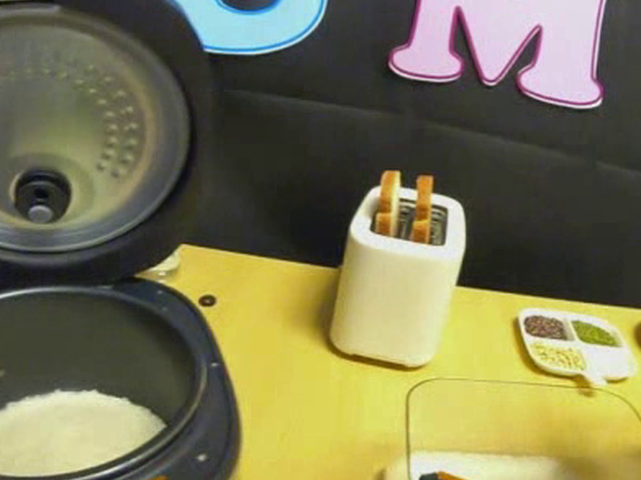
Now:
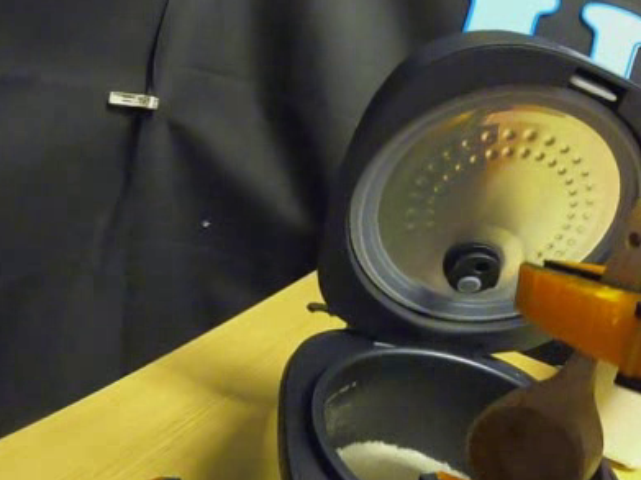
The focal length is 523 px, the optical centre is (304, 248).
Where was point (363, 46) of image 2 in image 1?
hidden
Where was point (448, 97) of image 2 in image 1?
out of view
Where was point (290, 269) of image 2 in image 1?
hidden
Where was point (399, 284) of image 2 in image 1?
out of view
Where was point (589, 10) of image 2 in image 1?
out of view
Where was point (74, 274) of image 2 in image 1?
out of view
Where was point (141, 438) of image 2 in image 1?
out of view
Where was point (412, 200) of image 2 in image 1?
out of view
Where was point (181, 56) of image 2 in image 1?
out of view
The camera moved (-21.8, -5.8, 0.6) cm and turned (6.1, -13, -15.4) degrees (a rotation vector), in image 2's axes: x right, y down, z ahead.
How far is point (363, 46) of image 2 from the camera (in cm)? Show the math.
Same point in image 1: hidden, so can't triangulate
Depth ~ 85.5 cm
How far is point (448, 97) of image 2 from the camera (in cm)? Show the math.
Same point in image 1: out of view, so can't triangulate
Depth ~ 27.9 cm
